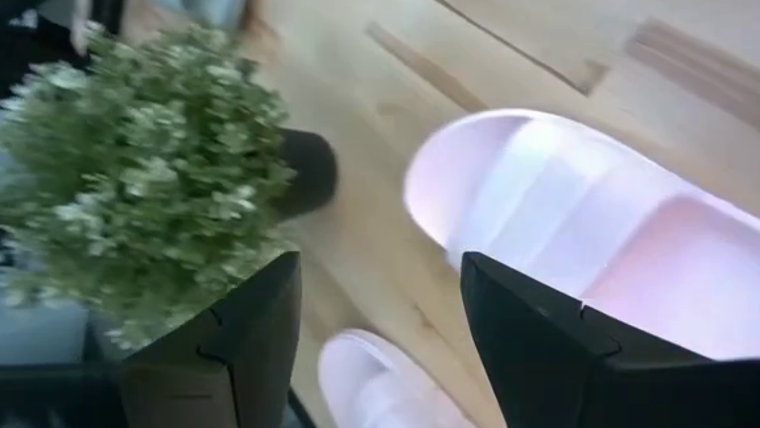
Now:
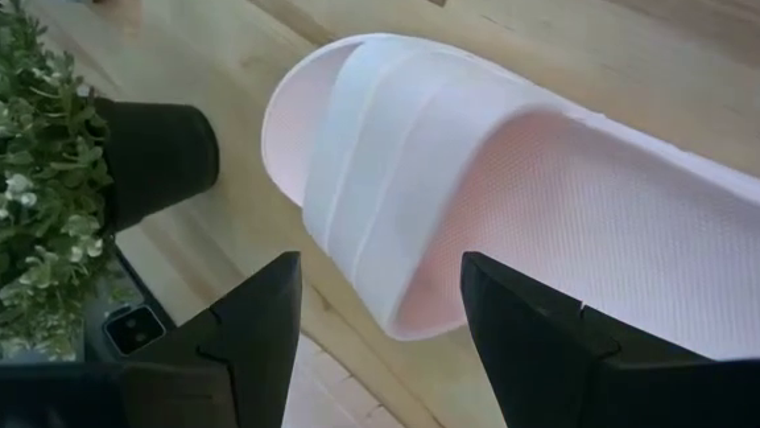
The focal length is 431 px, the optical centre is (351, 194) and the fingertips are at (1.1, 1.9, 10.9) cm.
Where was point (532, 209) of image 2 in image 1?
[668, 275]
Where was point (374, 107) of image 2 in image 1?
[541, 176]
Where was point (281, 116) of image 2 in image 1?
[429, 166]
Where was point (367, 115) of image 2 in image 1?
[535, 181]
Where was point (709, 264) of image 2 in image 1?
out of view
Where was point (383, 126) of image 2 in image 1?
[550, 193]
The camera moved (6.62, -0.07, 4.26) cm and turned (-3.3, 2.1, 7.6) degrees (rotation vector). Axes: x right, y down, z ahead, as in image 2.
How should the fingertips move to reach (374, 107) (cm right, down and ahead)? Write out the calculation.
In image 1: (541, 176)
Lens distortion: small
Corrected for the turn = (541, 176) rotated by (3.3, -2.1, -7.6) degrees = (518, 128)
Parallax in x = 518 − 374 = 144 px
Pixels from centre = 518 − 351 = 167 px
Depth = (focal length × move right − pixels from centre × move ahead) ÷ parallax = (431 × 6.62 − 167 × 4.26) ÷ 144 = (2853.22 − 711.42) ÷ 144 = 2141.8 ÷ 144 = 14.9 cm
Right of the camera = (x − centre x) × depth ÷ focal length = (374 − 351) × 14.9 ÷ 431 = 0.8 cm
Down from the camera = (y − centre y) × depth ÷ focal length = (107 − 194) × 14.9 ÷ 431 = -3.0 cm
From the fingertips = (right, down, depth) − fingertips = (0.8, -3.0, 14.9) − (1.1, 1.9, 10.9) = (-0.3, -4.9, 4.0) cm
Between the fingers? no
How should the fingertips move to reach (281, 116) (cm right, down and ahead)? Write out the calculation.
In image 1: (429, 166)
Lens distortion: small
Corrected for the turn = (429, 166) rotated by (3.3, -2.1, -7.6) degrees = (407, 132)
Parallax in x = 407 − 281 = 126 px
Pixels from centre = 407 − 351 = 56 px
Depth = (focal length × move right − pixels from centre × move ahead) ÷ parallax = (431 × 6.62 − 56 × 4.26) ÷ 126 = (2853.22 − 238.56) ÷ 126 = 2614.66 ÷ 126 = 20.8 cm
Right of the camera = (x − centre x) × depth ÷ focal length = (281 − 351) × 20.8 ÷ 431 = -3.4 cm
Down from the camera = (y − centre y) × depth ÷ focal length = (116 − 194) × 20.8 ÷ 431 = -3.8 cm
From the fingertips = (right, down, depth) − fingertips = (-3.4, -3.8, 20.8) − (1.1, 1.9, 10.9) = (-4.5, -5.7, 9.9) cm
Between the fingers? no
